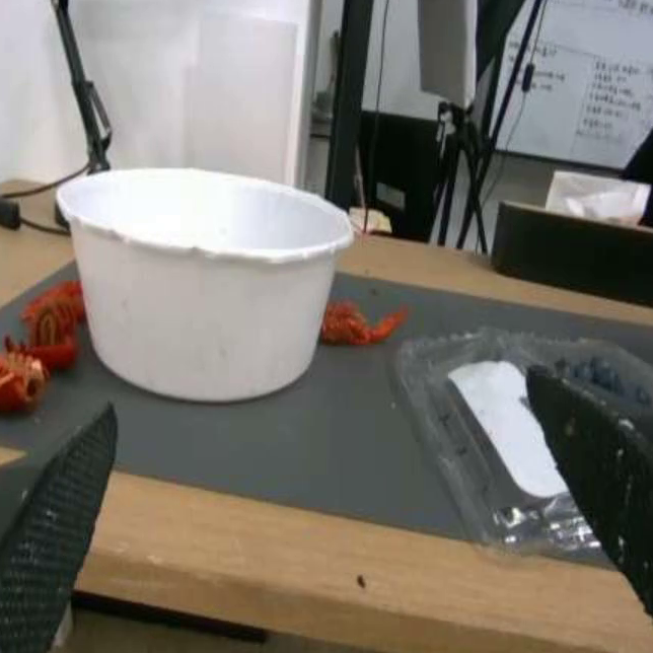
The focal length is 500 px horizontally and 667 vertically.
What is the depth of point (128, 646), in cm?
112.2
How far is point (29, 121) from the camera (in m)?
0.829
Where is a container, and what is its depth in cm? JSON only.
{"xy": [208, 268], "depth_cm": 30.3}
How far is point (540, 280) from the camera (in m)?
0.718
